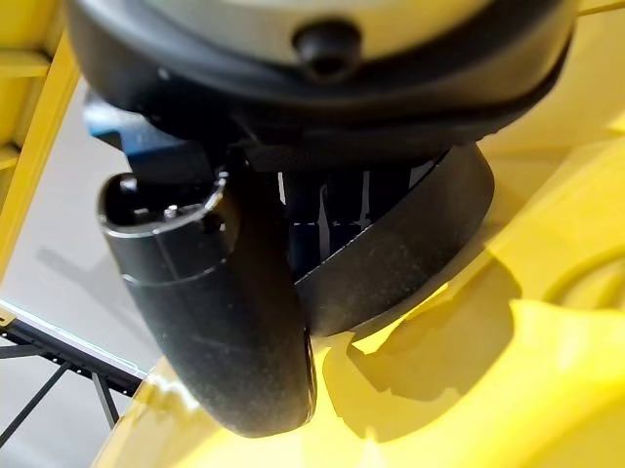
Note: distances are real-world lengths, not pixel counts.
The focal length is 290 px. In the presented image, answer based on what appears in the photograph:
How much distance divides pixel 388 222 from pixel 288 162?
4.2 centimetres

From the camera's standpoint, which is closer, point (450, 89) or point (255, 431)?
point (450, 89)

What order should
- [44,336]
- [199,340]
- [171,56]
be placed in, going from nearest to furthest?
[171,56] → [199,340] → [44,336]

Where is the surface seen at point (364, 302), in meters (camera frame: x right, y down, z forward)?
(0.020, 0.023, 0.112)

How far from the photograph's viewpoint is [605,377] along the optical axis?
0.09 meters

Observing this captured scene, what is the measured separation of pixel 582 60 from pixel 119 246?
245 millimetres

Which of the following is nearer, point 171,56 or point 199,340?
point 171,56

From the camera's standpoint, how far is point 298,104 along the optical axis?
50mm

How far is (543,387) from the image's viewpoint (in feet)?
0.31

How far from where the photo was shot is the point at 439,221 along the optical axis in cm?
10.4

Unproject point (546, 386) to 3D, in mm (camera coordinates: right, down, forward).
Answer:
(75, 46, 94)

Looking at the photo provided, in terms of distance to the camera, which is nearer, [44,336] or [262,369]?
[262,369]

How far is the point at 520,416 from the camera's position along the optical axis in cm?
9.4

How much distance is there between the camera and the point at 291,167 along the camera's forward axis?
73 millimetres

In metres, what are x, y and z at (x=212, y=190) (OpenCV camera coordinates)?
(-0.020, -0.011, 0.060)

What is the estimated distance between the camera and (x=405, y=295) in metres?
0.12

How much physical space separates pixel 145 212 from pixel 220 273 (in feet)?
0.07

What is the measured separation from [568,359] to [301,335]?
0.09 metres

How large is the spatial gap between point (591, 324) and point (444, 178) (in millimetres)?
66

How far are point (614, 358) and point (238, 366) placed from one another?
0.11 m

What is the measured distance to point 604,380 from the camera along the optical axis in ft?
0.28

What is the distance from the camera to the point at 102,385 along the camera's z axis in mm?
693

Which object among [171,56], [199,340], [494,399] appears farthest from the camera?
[494,399]
